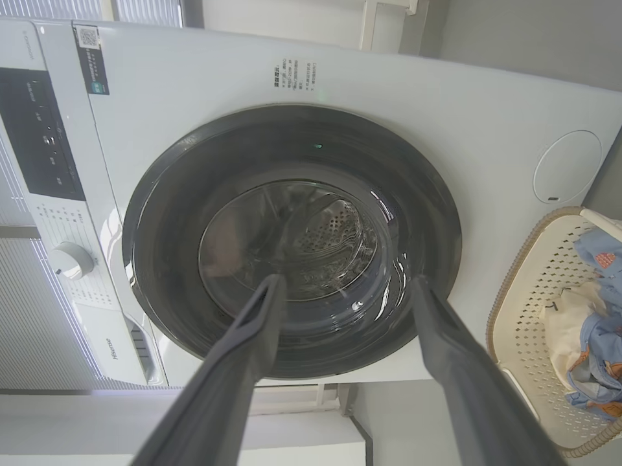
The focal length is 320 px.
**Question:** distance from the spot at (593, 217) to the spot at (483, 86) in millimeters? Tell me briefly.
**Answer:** Around 192 mm.

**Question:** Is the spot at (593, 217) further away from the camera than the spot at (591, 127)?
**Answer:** no

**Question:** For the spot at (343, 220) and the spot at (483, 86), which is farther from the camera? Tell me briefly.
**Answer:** That's the spot at (343, 220).

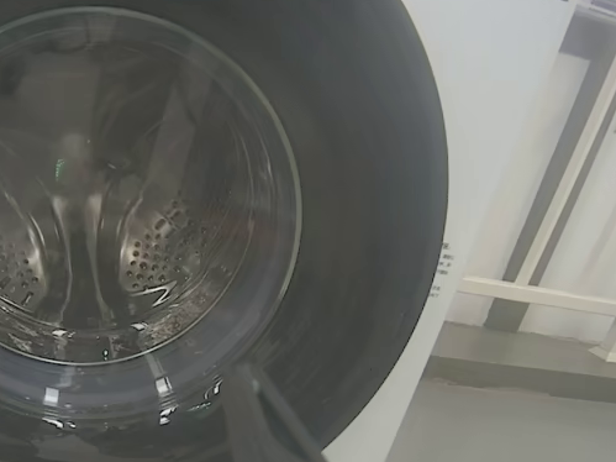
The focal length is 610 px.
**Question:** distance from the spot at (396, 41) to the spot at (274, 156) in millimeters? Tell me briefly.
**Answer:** Around 99 mm.

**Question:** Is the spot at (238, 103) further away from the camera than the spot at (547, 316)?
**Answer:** no

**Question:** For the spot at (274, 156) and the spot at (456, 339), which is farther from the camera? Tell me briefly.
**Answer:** That's the spot at (456, 339).

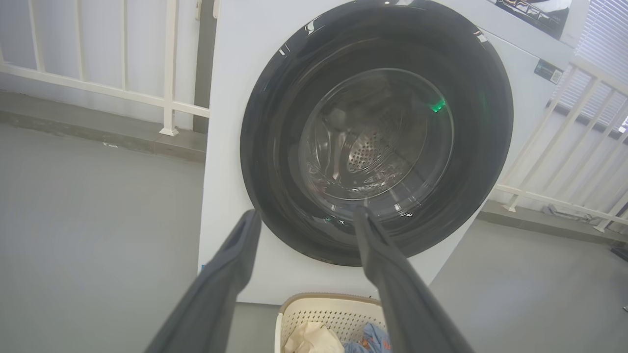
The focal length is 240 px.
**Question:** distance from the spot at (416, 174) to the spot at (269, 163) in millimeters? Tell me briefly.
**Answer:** Around 299 mm.

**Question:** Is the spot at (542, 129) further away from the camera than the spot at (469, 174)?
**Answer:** yes

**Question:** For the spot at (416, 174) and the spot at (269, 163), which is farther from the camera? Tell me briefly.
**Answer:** That's the spot at (416, 174).

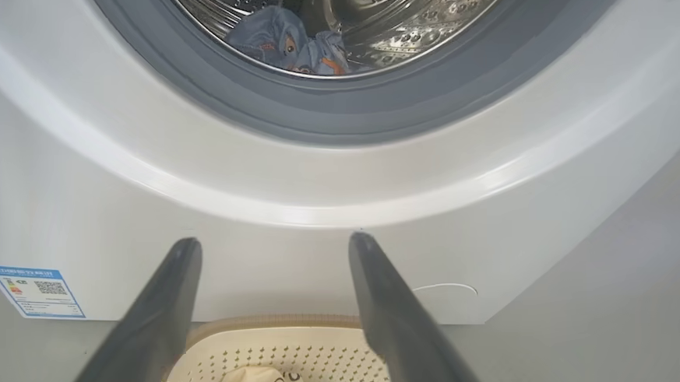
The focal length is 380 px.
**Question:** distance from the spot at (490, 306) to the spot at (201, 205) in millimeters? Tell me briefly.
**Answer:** Around 386 mm.

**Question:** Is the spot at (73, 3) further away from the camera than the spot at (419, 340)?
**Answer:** yes

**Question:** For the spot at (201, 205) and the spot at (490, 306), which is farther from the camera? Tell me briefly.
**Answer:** That's the spot at (490, 306).

